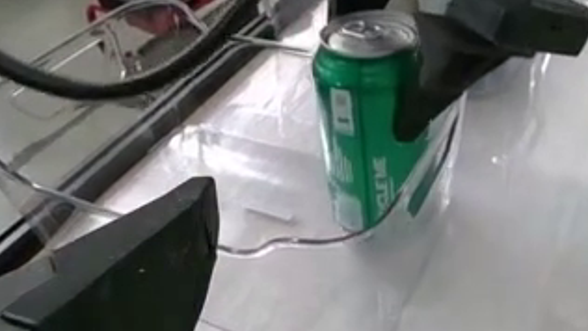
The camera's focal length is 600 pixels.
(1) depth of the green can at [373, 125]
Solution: ~0.287 m
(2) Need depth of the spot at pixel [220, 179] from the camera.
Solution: ~0.437 m
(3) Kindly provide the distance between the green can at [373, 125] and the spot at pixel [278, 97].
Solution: ~0.226 m
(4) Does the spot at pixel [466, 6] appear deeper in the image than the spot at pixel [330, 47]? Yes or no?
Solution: no
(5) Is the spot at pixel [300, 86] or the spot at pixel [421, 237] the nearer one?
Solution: the spot at pixel [421, 237]
